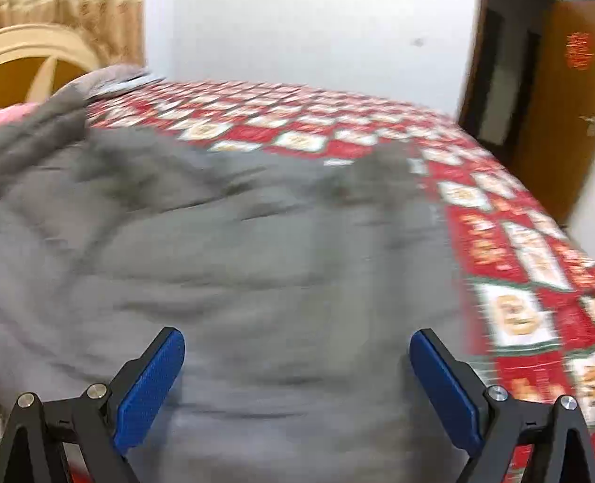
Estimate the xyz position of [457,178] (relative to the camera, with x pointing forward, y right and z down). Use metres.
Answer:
(0.466, 0.293, -0.116)

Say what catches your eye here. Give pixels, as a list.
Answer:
- jacket (223, 278)

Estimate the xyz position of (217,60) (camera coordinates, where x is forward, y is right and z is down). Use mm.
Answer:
(2010, -663, -1506)

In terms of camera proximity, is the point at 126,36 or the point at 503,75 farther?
the point at 503,75

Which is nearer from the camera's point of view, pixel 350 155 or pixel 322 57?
pixel 350 155

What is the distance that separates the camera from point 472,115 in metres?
3.19

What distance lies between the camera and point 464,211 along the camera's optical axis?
368 millimetres

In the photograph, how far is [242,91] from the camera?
3.248 ft

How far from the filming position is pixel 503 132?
10.615 feet

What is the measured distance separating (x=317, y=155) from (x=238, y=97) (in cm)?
57.2

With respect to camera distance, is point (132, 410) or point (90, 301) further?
point (90, 301)

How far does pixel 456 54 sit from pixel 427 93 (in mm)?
448

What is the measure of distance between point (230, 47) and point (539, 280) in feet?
8.13

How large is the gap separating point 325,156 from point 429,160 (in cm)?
23.1

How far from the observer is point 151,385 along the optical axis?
0.249 ft

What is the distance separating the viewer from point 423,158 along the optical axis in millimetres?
524

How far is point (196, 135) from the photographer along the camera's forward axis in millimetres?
501

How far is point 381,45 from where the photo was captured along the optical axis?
1772 mm
